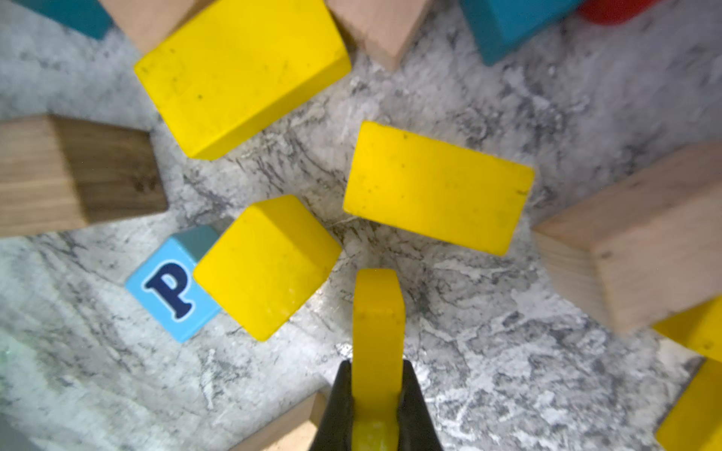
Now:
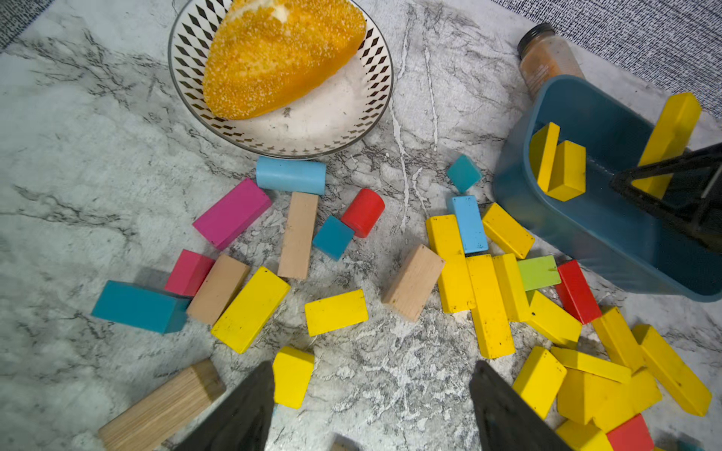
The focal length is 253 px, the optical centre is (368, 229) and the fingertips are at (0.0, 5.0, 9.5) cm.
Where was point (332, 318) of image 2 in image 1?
[416, 200]
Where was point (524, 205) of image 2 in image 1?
out of view
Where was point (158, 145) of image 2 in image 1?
out of view
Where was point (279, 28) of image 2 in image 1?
out of view
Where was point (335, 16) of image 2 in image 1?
out of view
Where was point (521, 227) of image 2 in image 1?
out of view
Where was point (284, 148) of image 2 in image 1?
out of view
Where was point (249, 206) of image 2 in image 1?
out of view
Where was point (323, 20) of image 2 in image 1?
out of view
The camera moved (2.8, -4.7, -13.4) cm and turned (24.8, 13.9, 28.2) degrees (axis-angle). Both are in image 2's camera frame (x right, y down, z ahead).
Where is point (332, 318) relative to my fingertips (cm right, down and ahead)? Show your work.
In image 1: (416, 200)
Lens distortion: small
Without the rotation = (416, 200) rotated by (-24.8, -13.9, -28.2) degrees = (364, 303)
Parallax in x = 364 - 332 = 32 px
Pixels from centre = 364 - 368 = -4 px
Depth = (focal length * move right - pixels from centre * move ahead) / parallax = (253 * 2.8 - (-4) * (-13.4)) / 32 = (708.4 - 53.6) / 32 = 654.8 / 32 = 20.5 cm
Right of the camera ≈ -2.9 cm
Down from the camera ≈ 6.8 cm
Offset = (right, down, depth) - fingertips = (-2.9, 6.8, 20.5) - (0.0, 5.0, 9.5) = (-2.9, 1.8, 11.0) cm
Between the fingers? no
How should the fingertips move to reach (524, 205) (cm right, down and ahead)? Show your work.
In image 1: out of view, so can't triangulate
Depth ≈ 25.7 cm
Right of the camera = (x - centre x) * depth / focal length = (524 - 368) * 25.7 / 253 = 15.8 cm
Down from the camera = (y - centre y) * depth / focal length = (205 - 229) * 25.7 / 253 = -2.4 cm
Offset = (right, down, depth) - fingertips = (15.8, -2.4, 25.7) - (0.0, 5.0, 9.5) = (15.8, -7.4, 16.2) cm
Between the fingers? no
